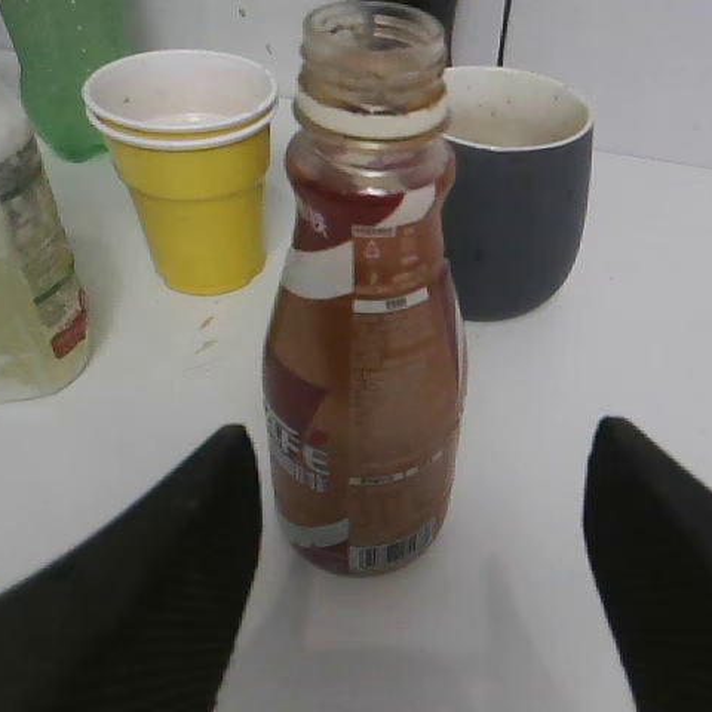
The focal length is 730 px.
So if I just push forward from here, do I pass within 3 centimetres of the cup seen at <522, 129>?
No.
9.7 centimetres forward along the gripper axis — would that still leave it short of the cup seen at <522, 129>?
Yes.
